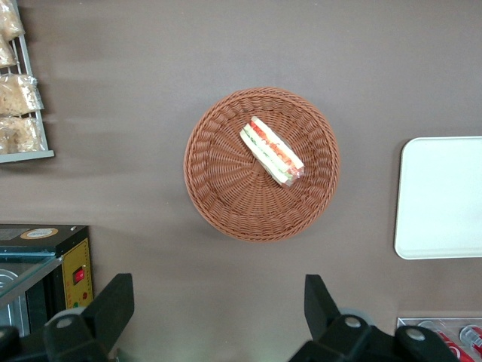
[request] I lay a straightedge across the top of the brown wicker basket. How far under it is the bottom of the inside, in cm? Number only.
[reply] 5
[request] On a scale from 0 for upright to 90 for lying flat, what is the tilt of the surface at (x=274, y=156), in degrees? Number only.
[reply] 47
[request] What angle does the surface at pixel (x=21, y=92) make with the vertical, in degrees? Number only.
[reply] 81
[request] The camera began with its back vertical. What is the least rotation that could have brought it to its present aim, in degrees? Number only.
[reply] 80
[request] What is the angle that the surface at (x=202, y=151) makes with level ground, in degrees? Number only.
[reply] 55
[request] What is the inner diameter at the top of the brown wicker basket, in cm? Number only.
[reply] 27
